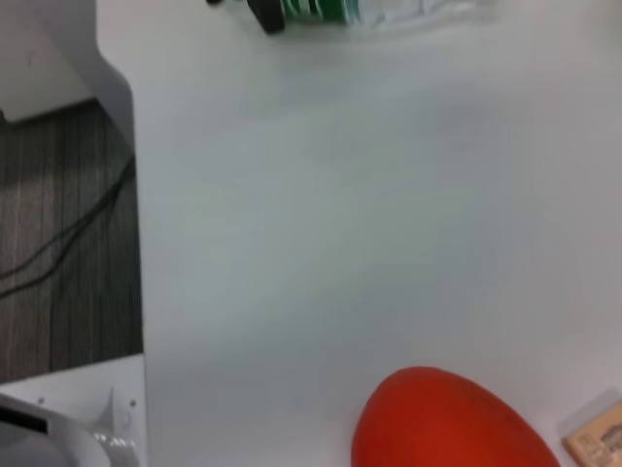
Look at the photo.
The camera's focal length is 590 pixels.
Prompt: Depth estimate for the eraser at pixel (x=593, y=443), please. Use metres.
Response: 0.238 metres.

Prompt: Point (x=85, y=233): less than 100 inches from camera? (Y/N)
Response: Y.

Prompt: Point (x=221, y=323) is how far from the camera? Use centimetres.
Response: 29.6 centimetres.

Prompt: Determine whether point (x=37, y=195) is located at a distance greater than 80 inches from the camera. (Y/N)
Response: N.

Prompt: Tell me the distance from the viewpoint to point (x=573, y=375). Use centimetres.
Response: 26.1 centimetres.

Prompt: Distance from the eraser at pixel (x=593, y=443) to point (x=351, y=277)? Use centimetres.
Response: 12.7 centimetres.

